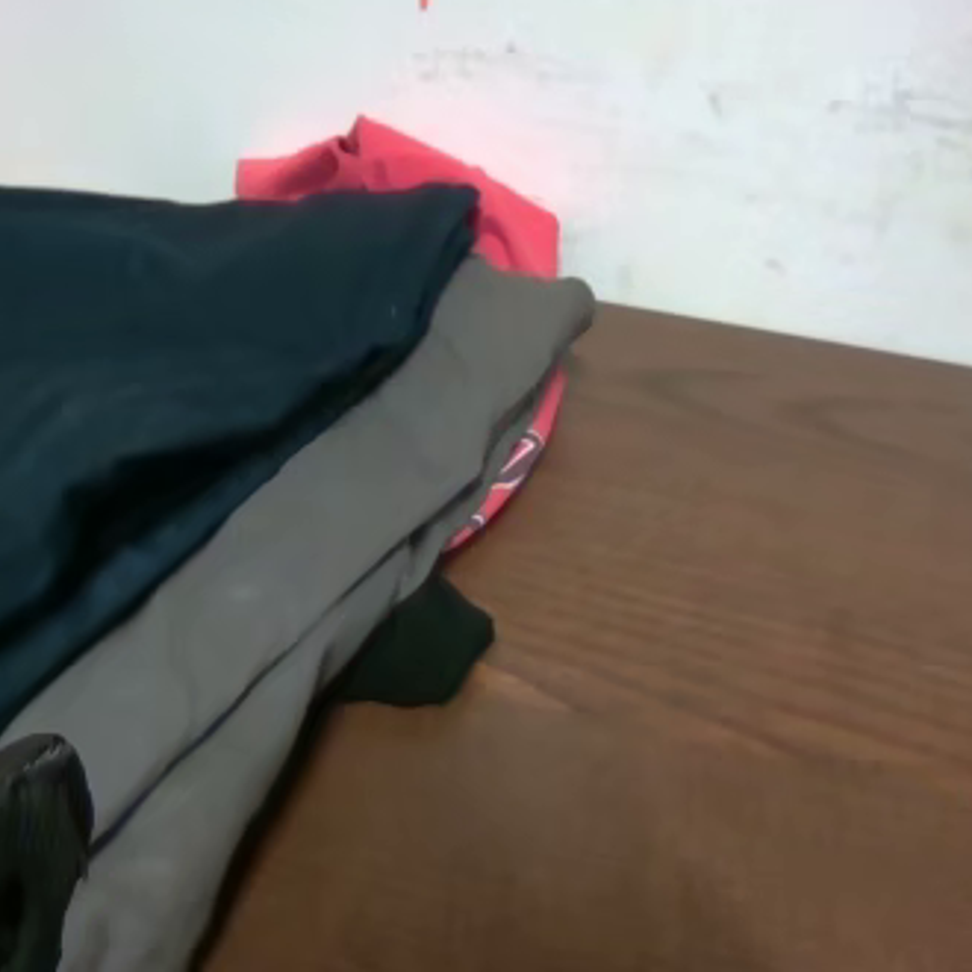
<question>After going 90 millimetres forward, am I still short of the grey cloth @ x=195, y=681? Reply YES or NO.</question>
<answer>YES</answer>
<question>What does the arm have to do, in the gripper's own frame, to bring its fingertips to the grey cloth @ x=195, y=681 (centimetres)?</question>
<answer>left: 9.6 centimetres, down: 10.5 centimetres and forward: 13.9 centimetres</answer>
